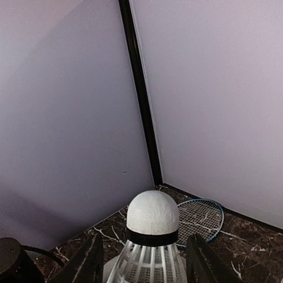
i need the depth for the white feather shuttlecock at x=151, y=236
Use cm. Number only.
8.4
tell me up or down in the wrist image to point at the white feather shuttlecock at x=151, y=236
up
